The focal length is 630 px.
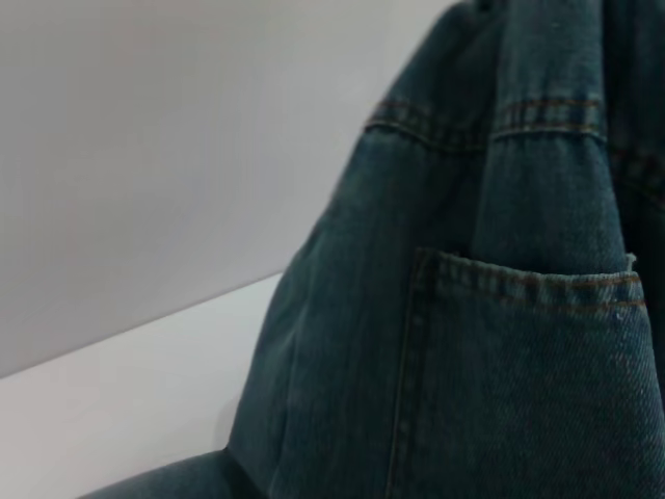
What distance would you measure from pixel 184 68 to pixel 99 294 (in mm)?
132

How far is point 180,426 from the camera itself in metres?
0.312

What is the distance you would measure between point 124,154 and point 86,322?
0.322 feet

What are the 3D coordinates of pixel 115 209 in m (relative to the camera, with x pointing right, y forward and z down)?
(-0.111, 0.338, -0.023)

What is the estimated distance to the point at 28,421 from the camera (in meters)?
0.307

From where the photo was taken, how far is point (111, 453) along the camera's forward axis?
0.293 metres

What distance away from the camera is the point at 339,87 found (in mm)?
432

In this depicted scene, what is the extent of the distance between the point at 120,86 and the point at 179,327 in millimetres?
151

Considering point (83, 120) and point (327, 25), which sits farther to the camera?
point (327, 25)

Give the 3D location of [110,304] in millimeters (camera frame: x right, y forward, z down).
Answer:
(-122, 362, 29)

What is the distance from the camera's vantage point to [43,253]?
31.7 centimetres

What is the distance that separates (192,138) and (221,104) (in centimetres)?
2.6

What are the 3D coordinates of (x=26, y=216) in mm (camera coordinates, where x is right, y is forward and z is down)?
(-142, 303, -17)

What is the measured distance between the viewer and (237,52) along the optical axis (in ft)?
1.164

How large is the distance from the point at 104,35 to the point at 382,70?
221 mm

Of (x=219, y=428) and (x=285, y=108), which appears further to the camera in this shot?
(x=285, y=108)

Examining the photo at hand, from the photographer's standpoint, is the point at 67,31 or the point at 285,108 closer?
the point at 67,31

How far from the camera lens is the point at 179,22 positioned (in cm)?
32.1

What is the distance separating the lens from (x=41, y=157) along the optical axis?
296 mm

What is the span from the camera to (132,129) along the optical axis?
32.6 cm

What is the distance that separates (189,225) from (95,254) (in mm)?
61
